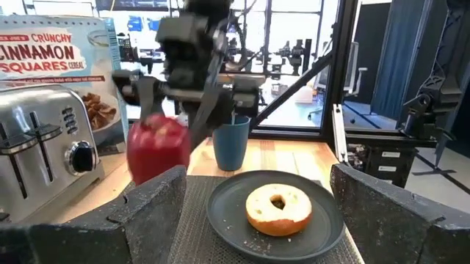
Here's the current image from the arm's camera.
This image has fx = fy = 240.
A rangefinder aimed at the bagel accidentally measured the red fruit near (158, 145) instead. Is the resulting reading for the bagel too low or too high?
too low
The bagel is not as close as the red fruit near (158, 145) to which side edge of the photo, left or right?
left
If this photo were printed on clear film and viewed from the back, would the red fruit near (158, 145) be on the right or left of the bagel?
right
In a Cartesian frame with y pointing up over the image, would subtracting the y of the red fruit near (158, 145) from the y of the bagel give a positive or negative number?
negative
